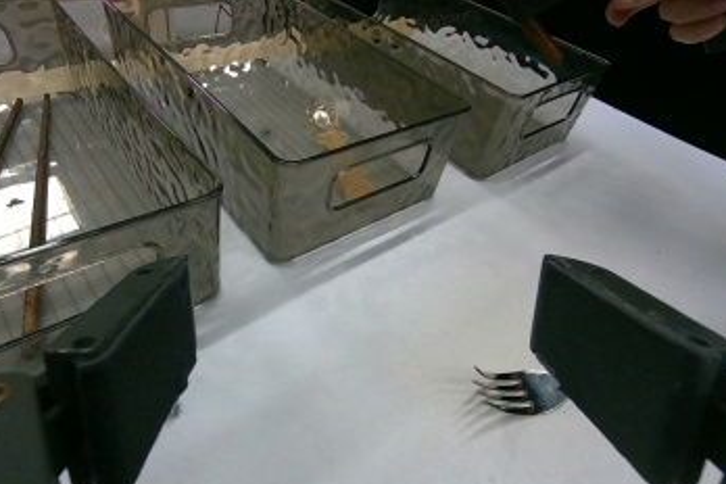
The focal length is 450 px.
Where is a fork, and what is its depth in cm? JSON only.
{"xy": [522, 393], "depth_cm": 23.6}
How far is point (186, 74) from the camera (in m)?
0.276
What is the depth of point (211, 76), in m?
0.436
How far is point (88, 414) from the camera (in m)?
0.061
